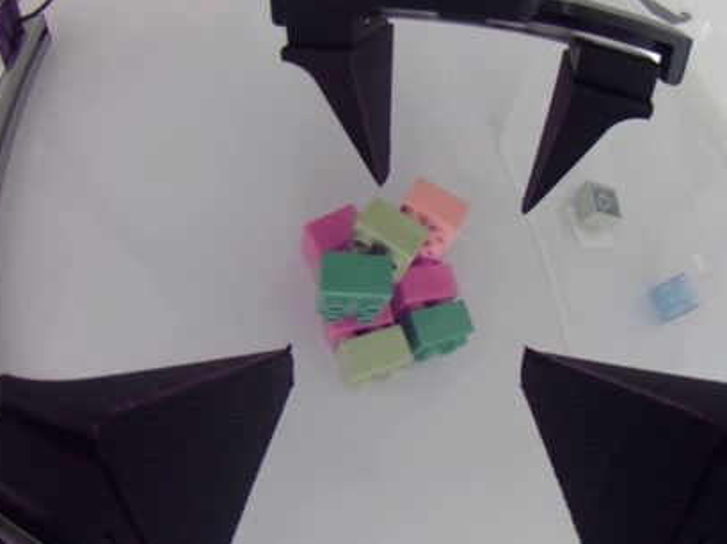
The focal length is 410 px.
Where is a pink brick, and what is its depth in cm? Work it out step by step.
Position in the image: (327, 233)
Edge pixels: (302, 255), (356, 211)
Apparent size = √((356 - 302)² + (255 - 211)²) = 70 px
Real size ≈ 3.9 cm
Depth = focal length · real size / apparent size = 410 · 3.9 / 70 = 22.8 cm
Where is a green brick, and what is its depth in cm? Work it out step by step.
Position in the image: (375, 356)
Edge pixels: (340, 368), (407, 344)
Apparent size = √((407 - 340)² + (368 - 344)²) = 71 px
Real size ≈ 3.5 cm
Depth = focal length · real size / apparent size = 410 · 3.5 / 71 = 20.2 cm
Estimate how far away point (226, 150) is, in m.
0.254
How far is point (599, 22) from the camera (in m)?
0.112
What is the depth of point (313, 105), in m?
0.293
